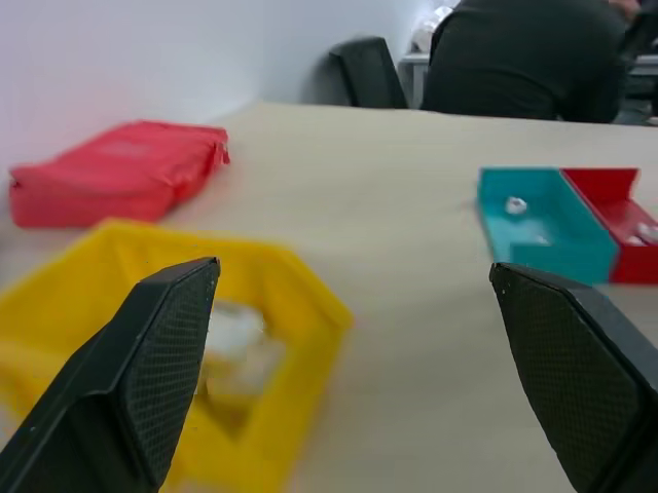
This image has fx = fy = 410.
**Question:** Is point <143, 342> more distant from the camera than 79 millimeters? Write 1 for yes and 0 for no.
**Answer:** 0

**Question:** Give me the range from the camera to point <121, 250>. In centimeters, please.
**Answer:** 28.8 centimeters

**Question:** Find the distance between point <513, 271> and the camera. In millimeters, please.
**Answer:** 91 millimeters

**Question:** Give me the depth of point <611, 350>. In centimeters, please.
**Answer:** 6.2 centimeters

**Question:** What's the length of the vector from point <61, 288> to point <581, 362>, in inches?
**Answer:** 11.3 inches

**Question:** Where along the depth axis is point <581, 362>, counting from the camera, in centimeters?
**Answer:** 6.7 centimeters

